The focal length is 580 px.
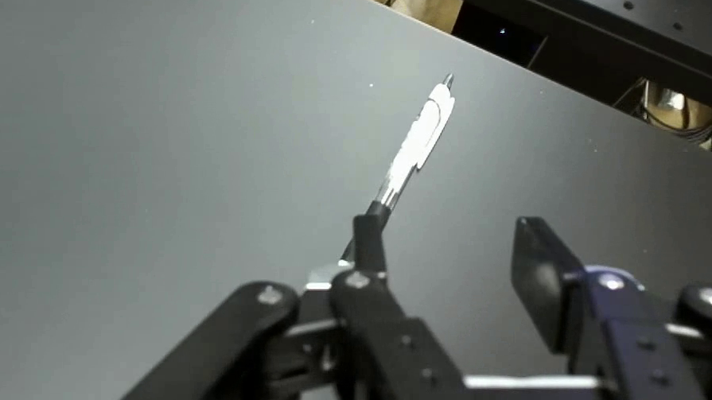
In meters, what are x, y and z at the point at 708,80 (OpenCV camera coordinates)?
(0.212, -0.072, 0.353)

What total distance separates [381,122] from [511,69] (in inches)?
3.23

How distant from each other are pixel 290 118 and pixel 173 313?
116 millimetres

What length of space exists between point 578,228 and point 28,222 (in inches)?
10.93

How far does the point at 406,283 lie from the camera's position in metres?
0.29

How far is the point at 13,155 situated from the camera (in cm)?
29.8

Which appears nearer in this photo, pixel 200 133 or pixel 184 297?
pixel 184 297

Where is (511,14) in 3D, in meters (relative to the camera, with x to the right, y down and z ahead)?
(0.100, -0.120, 0.376)

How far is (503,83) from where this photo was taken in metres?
0.33

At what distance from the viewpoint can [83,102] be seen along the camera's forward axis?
30.9 cm

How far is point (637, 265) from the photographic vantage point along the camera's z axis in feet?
0.98

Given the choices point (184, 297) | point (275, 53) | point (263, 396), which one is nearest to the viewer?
point (263, 396)

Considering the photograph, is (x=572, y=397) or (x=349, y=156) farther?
(x=349, y=156)

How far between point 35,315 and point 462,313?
0.667 ft

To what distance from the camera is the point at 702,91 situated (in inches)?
14.25

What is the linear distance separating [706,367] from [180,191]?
24.3 centimetres

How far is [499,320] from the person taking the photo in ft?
0.94

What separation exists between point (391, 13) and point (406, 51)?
27 millimetres

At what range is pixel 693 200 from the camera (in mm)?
310

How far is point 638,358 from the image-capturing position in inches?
3.74

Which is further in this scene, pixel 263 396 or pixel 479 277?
pixel 479 277

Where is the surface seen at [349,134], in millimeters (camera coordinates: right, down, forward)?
(-4, -35, 312)

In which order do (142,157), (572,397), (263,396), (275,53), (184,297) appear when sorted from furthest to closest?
(275,53) > (142,157) > (184,297) > (263,396) > (572,397)
